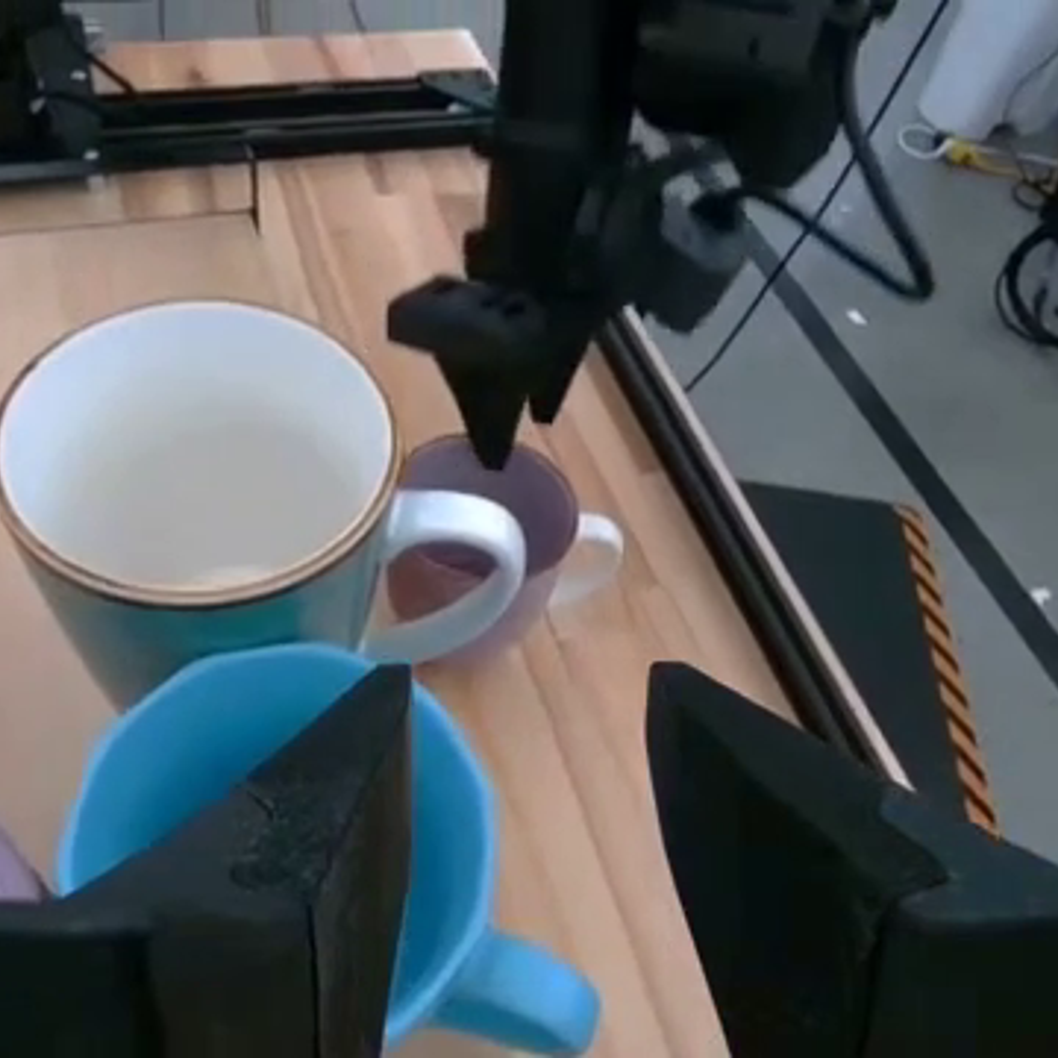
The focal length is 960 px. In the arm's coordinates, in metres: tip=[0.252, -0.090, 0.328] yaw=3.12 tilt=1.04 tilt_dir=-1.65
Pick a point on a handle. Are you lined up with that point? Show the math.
Handle: at (521, 1000)
Spot straight below the gripper: (447, 955)
Gap right in the picture ≈ 0.017 m
Gap up in the picture ≈ -0.005 m
Picture right, in the arm's axes = (cos(yaw), sin(yaw)) = (cos(3.12), sin(3.12)) = (-1.000, 0.022)
Picture up, in the arm's axes = (-sin(yaw), cos(yaw)) = (-0.022, -1.000)
Move = gap right × picture right + gap up × picture up = 0.017 × (-1.000, 0.022) + (-0.005) × (-0.022, -1.000) = (-0.017, 0.005) m
Goal = tip + move = (0.252, -0.090) + (-0.017, 0.005) = (0.235, -0.085) m
Length of the move = √((-0.017)² + 0.005²) = 0.018 m
Lined up (within 0.02 m)? 0.018 < 0.02, so yes
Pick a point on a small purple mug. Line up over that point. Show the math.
Small purple mug: at (436, 571)
Spot straight below the gripper: (447, 955)
Gap right in the picture ≈ 0.008 m
Gap up in the picture ≈ 0.192 m
Picture right, in the arm's axes = (cos(yaw), sin(yaw)) = (cos(3.12), sin(3.12)) = (-1.000, 0.022)
Picture up, in the arm's axes = (-sin(yaw), cos(yaw)) = (-0.022, -1.000)
Move = gap right × picture right + gap up × picture up = 0.008 × (-1.000, 0.022) + 0.192 × (-0.022, -1.000) = (-0.012, -0.192) m
Goal = tip + move = (0.252, -0.090) + (-0.012, -0.192) = (0.240, -0.282) m
Length of the move = √((-0.012)² + (-0.192)²) = 0.192 m
Lined up before moving (within 0.02 m)? 0.192 ≥ 0.02, so no
